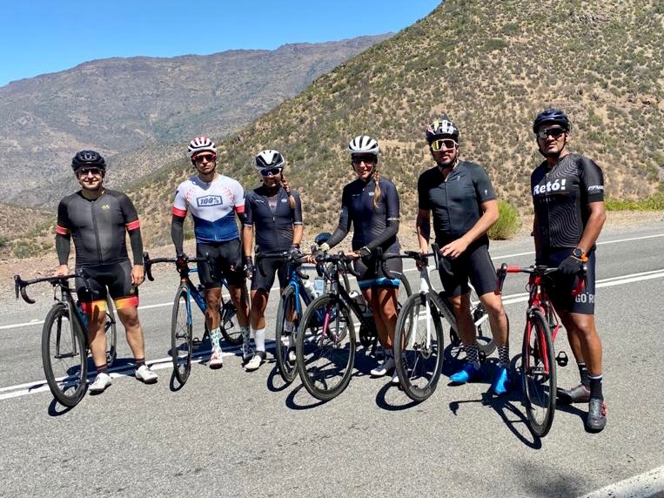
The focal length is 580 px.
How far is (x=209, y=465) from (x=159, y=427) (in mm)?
843

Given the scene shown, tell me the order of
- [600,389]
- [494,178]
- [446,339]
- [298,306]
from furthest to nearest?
[494,178], [446,339], [298,306], [600,389]

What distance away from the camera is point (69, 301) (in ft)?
17.2

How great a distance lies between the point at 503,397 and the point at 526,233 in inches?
513

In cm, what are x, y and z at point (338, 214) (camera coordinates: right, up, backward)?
(31, 174, -2933)

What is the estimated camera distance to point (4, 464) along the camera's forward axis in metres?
4.10

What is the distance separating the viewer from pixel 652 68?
43.8 metres

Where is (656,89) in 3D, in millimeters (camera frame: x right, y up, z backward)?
(23422, 11523, -41906)

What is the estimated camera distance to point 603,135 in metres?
38.4

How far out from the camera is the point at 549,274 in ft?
14.2

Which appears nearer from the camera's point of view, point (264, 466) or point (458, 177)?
point (264, 466)

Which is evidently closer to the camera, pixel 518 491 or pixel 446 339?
pixel 518 491

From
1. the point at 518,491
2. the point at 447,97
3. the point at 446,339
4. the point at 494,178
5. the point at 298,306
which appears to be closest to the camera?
the point at 518,491

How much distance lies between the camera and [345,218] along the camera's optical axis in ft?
18.5

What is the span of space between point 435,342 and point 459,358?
3.19ft

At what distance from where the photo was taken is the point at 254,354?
19.8 ft

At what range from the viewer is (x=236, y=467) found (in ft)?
12.8

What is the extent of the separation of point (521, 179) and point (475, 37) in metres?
18.8

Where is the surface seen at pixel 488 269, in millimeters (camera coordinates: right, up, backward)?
(1339, -175, -4965)

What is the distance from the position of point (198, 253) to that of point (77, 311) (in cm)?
128

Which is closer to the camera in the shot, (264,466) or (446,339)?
(264,466)

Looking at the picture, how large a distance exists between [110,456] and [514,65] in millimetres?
45346

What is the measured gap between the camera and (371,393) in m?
5.10
